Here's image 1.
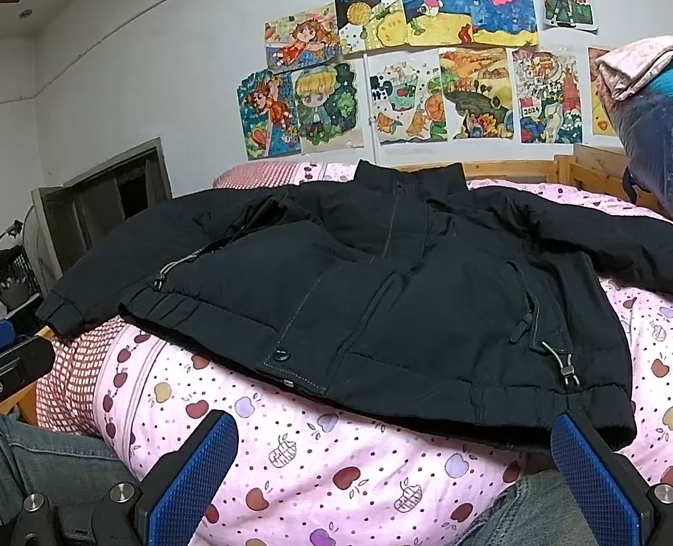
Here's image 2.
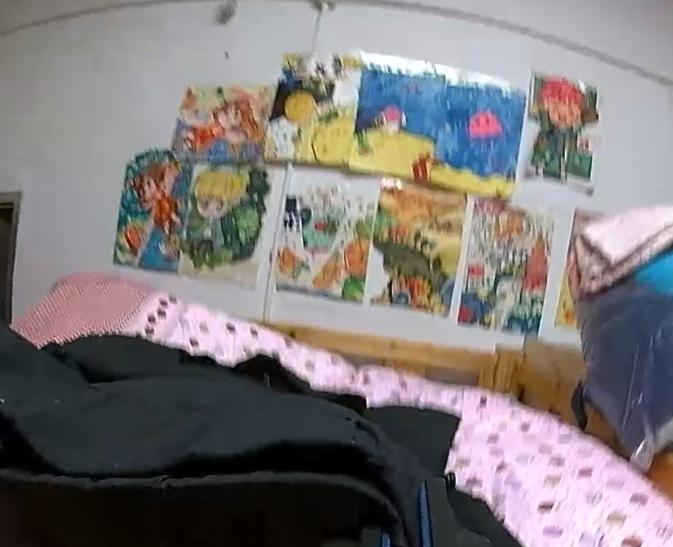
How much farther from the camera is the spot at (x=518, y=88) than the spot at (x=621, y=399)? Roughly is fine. Subtracting the depth of the spot at (x=621, y=399) from that of the spot at (x=518, y=88) gives 0.77 m.
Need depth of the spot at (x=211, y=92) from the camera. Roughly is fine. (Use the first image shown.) The camera sees the spot at (x=211, y=92) at a depth of 1.43 m.
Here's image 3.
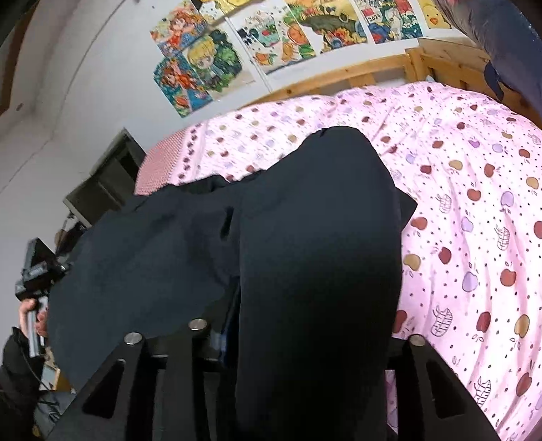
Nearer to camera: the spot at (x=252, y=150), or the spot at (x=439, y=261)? Comparing how far the spot at (x=252, y=150) and the spot at (x=439, y=261) are from the camera, the nearer is the spot at (x=439, y=261).
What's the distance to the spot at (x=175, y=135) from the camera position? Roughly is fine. The camera sees the spot at (x=175, y=135) at a depth of 0.55 m.
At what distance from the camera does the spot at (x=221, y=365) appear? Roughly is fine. The range from the camera to the spot at (x=221, y=365) is 0.06 m.
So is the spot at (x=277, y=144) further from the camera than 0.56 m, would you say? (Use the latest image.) No
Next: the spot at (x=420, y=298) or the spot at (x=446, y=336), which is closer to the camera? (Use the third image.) Depth-wise, of the spot at (x=420, y=298) and the spot at (x=446, y=336), the nearer is the spot at (x=446, y=336).
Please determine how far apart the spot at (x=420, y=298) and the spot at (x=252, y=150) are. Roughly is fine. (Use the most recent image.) As the crow flies, the spot at (x=420, y=298) to the spot at (x=252, y=150) is 0.41 m.
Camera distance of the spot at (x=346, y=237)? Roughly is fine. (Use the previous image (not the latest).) The camera is separated from the spot at (x=346, y=237) by 1.38 m.
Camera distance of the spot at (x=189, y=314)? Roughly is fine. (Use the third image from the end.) The picture puts the spot at (x=189, y=314) at a depth of 0.37 m.
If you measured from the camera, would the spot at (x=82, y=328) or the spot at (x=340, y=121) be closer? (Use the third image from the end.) For the spot at (x=82, y=328) versus the spot at (x=340, y=121), closer to the camera is the spot at (x=82, y=328).
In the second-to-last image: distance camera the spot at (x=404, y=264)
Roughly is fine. The spot at (x=404, y=264) lies at roughly 1.37 m from the camera.
